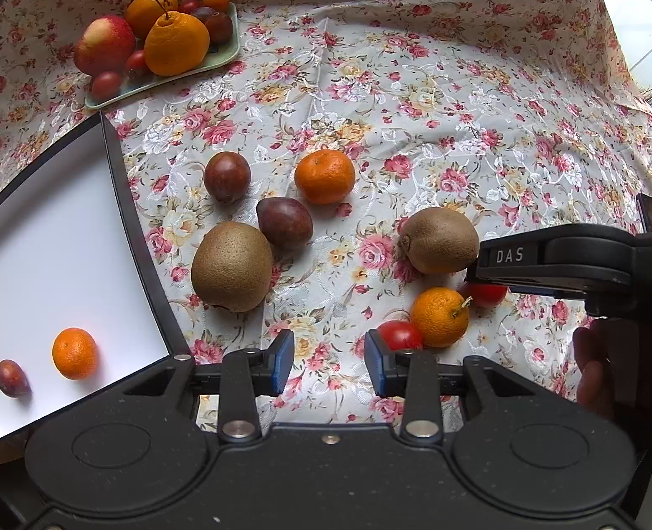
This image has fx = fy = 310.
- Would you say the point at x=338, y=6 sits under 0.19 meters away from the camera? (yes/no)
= no
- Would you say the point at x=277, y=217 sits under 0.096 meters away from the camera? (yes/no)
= no
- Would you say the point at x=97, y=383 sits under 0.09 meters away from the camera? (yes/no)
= no
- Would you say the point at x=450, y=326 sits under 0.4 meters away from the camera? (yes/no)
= yes
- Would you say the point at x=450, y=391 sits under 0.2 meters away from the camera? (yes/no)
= yes
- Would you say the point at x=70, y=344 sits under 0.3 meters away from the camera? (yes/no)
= yes
